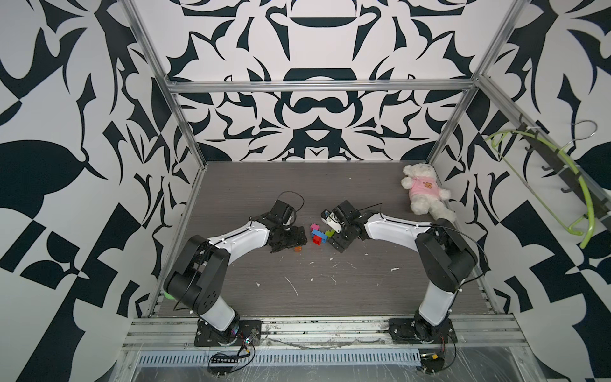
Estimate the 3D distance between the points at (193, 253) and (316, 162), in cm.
86.7
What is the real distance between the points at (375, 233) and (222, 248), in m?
0.391
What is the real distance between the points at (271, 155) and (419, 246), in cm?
89.3
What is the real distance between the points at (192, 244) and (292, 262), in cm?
48.7
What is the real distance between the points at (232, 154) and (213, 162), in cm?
11.4
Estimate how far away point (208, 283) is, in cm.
44.7
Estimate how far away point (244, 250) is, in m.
0.558
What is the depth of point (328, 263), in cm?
90.2
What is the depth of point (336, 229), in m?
0.856
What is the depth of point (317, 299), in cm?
82.1
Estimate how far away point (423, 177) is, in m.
1.049
